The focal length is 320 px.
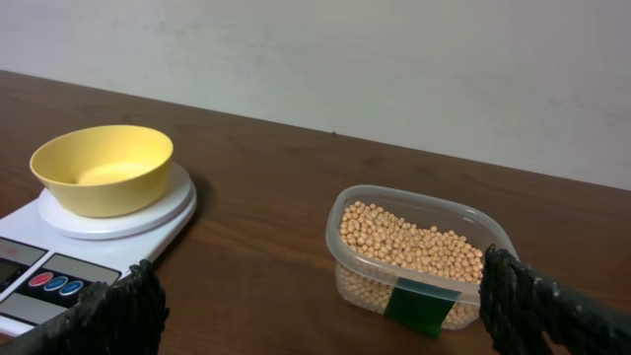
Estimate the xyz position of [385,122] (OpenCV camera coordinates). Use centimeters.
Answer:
(13.2, -9.7, 58.1)

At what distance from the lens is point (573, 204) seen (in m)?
0.494

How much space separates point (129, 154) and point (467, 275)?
1.194ft

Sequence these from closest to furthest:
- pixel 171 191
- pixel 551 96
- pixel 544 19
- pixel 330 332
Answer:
pixel 330 332 < pixel 171 191 < pixel 544 19 < pixel 551 96

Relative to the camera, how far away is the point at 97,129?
340mm

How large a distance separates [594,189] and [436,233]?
1.399 ft

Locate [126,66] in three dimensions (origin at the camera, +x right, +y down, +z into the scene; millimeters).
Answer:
(-370, -219, 633)

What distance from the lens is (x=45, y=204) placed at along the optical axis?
0.305 meters

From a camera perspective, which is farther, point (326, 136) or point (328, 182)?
point (326, 136)

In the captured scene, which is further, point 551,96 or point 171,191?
point 551,96

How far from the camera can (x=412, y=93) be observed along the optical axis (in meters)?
0.546

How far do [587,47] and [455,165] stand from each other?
24.7cm

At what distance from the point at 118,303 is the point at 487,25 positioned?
0.567 meters

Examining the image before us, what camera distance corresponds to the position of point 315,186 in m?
0.453

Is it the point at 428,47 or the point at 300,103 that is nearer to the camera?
the point at 428,47

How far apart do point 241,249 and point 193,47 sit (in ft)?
1.406

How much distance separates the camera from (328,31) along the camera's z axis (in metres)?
0.526

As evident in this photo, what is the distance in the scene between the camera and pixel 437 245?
30.7cm

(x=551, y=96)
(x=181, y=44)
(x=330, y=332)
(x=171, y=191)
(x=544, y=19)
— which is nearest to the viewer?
(x=330, y=332)

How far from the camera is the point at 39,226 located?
0.970 feet

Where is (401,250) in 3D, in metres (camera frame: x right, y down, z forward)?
(0.078, 0.065, 0.277)

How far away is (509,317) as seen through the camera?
84 millimetres

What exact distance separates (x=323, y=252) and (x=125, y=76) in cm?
56.9
